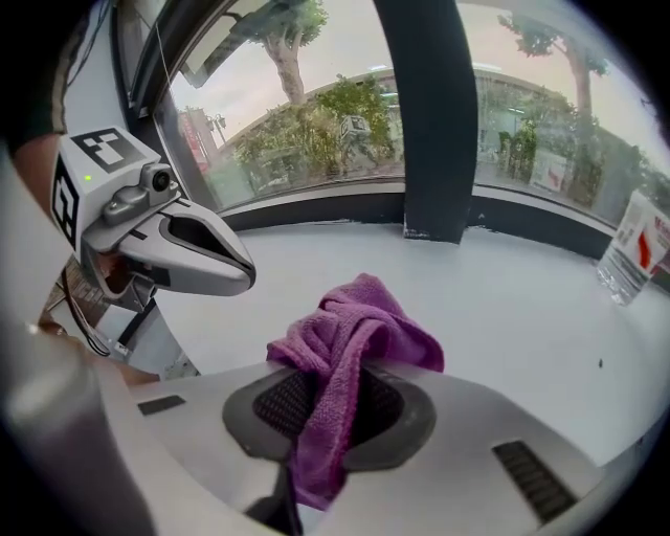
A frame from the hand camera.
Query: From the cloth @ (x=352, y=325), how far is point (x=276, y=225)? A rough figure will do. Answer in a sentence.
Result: It's about 320 mm.
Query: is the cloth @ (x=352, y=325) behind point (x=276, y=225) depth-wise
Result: No.
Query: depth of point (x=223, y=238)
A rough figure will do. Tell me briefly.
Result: Maybe 119 mm.
